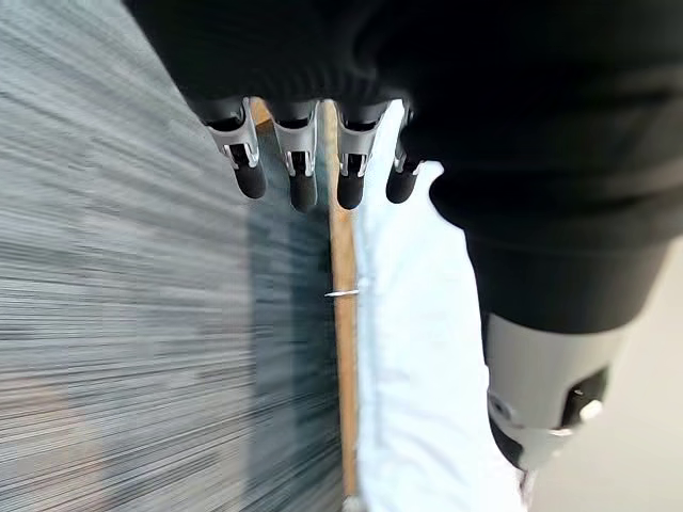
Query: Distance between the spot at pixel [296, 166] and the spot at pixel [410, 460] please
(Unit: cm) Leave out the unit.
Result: 59.6
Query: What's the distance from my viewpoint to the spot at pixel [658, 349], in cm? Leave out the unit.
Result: 91.4
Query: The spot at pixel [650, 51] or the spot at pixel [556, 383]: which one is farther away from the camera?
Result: spot at pixel [556, 383]
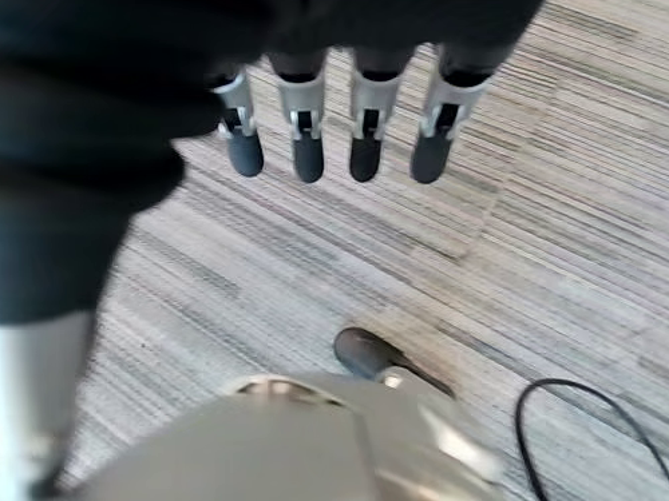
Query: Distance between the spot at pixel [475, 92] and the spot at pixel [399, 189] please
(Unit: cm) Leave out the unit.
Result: 49.4
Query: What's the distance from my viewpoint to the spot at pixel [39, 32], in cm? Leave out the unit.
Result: 5.4
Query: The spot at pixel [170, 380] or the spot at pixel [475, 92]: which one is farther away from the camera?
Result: spot at pixel [170, 380]
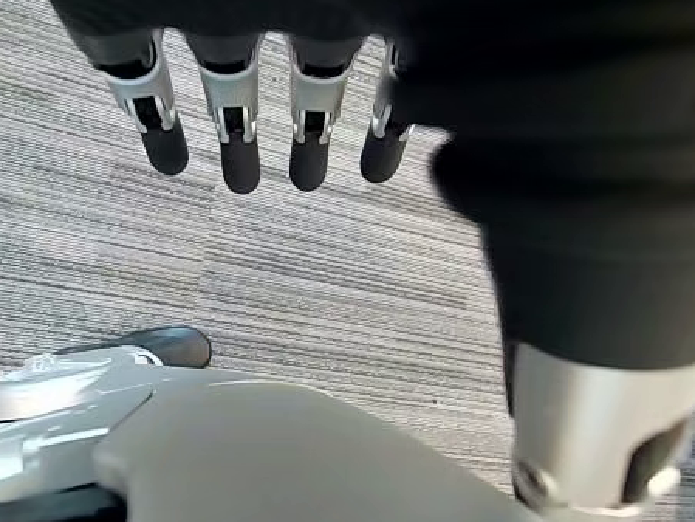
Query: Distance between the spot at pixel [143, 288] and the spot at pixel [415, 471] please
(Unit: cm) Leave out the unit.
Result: 50.1
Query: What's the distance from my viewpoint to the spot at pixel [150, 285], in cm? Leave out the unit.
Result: 53.2
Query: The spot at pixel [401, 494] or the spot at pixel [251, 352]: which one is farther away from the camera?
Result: spot at pixel [251, 352]
